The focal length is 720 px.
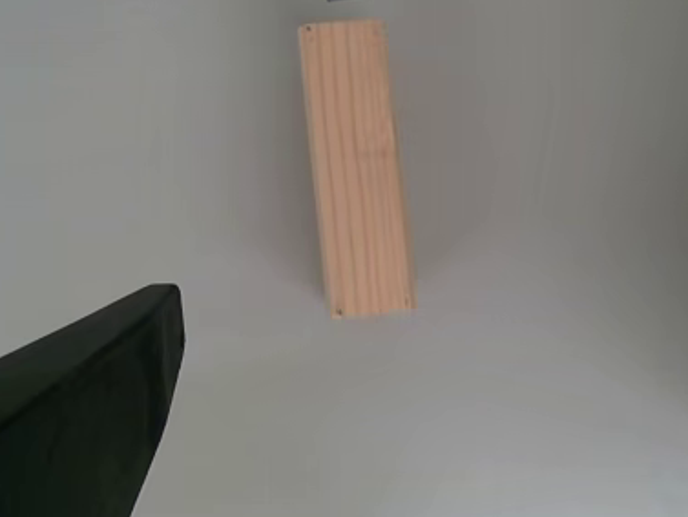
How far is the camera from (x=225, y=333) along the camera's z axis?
0.358m

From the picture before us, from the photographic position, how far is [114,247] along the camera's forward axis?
35.7 cm

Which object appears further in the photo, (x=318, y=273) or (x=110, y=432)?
(x=318, y=273)

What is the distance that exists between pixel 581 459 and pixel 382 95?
0.203 meters

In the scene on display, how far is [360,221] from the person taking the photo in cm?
29.8

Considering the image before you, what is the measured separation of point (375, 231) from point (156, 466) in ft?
0.532

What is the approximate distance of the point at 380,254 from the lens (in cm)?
29.8

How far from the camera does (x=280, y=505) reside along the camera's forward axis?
0.361 metres

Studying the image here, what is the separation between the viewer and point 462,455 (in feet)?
1.183

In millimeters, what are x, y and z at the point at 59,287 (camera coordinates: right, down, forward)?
(-136, 13, 357)

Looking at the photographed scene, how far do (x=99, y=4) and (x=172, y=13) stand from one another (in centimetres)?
3.6

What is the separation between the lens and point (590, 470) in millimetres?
361

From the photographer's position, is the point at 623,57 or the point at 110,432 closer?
the point at 110,432

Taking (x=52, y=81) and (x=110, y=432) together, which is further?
(x=52, y=81)

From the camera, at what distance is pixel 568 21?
354 millimetres

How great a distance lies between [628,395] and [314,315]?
0.159 meters

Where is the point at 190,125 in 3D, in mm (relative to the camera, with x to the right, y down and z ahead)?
(-75, -66, 356)

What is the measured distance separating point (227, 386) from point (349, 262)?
10.2 cm

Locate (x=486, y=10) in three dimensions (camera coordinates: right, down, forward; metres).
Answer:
(0.071, -0.124, 0.354)

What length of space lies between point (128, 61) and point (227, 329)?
5.49 inches

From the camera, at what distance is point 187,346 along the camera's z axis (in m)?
0.358
